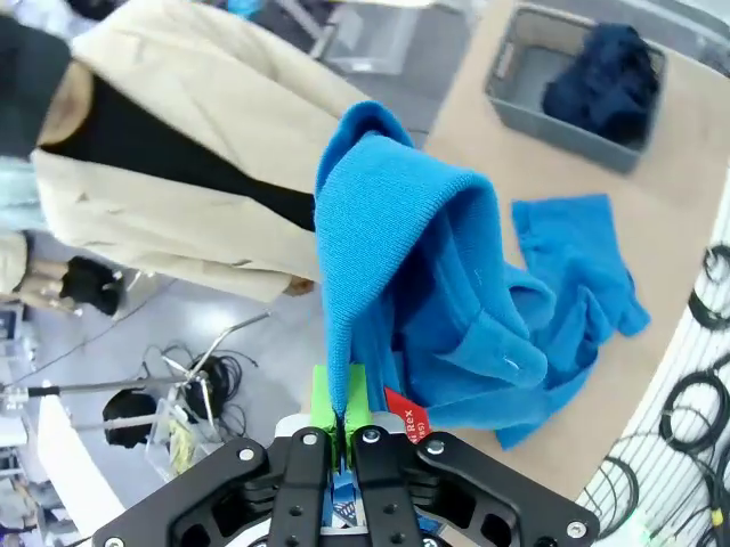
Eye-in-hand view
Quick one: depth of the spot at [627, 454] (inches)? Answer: 27.8
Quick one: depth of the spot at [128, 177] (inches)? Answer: 20.7
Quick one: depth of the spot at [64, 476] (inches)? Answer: 58.4
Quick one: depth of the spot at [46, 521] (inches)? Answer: 103.0
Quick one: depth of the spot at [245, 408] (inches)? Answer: 80.9
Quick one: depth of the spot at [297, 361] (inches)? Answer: 76.2
